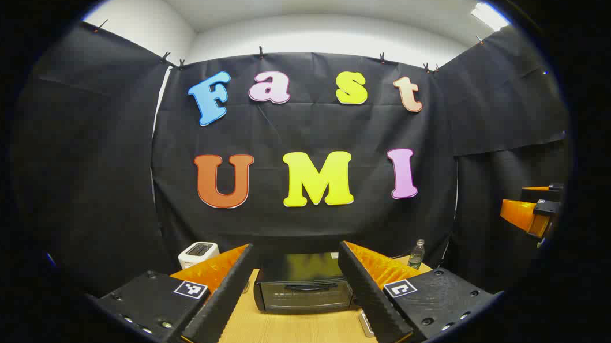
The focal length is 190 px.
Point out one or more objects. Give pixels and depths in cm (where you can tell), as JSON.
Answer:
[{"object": "closed electric oven", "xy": [303, 289], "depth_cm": 38.5}, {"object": "table", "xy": [289, 335]}]

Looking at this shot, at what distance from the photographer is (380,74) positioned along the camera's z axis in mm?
936

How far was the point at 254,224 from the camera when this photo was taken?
0.810m

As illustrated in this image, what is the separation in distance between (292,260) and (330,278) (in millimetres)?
161

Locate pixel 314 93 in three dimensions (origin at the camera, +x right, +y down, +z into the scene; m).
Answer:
(0.050, -0.476, 0.903)

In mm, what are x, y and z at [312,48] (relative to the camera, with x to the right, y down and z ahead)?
(54, -897, 931)

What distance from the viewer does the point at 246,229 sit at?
2.634 feet

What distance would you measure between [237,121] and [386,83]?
0.900 meters

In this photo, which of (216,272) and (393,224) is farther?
(393,224)

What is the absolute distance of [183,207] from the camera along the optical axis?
0.768m

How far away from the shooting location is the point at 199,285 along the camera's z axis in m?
0.064

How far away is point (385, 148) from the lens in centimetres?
88.5

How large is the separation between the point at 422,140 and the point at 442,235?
629mm

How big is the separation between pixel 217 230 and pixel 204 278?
84.2 centimetres

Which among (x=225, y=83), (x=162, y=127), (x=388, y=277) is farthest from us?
(x=225, y=83)

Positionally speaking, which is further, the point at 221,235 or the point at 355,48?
the point at 355,48

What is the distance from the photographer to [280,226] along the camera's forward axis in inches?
32.13

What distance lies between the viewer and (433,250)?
79.1cm
